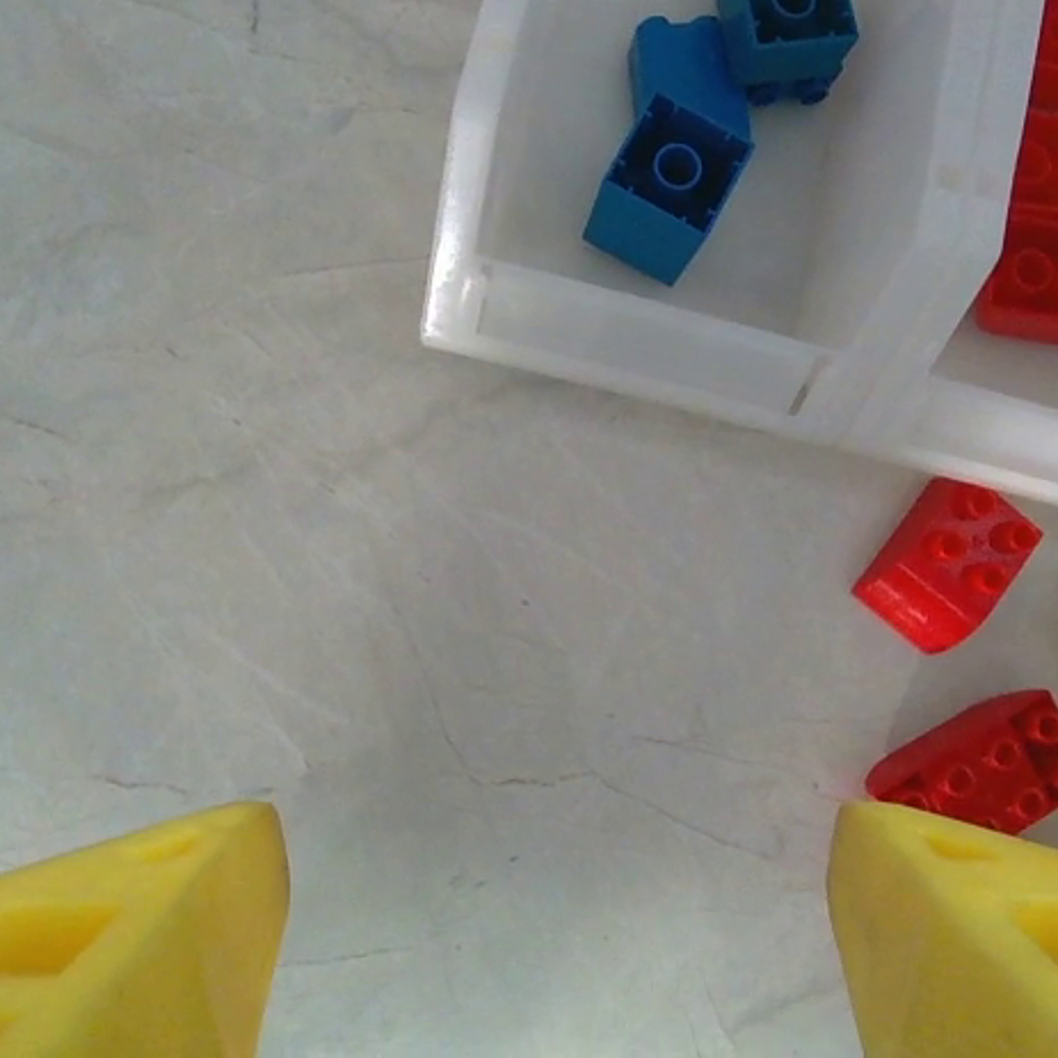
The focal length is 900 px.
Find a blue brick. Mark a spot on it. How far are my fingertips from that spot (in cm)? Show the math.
Where the fingertips would meet: at (558, 852), depth: about 9.3 cm
Blue brick: at (789, 28), depth: about 25.8 cm
Forward = object depth - fingertip depth = 25.8 - 9.3 = 16.5 cm
Right of the fingertips: about 6.8 cm
Down from the fingertips: about -17.6 cm
Straight-line distance = sqrt(forward^2 + right^2 + down^2) = sqrt(16.5^2 + 6.8^2 + (-17.6)^2) = 25.1 cm
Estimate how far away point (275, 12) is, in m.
0.277
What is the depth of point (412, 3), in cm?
28.3
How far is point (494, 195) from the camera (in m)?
0.229
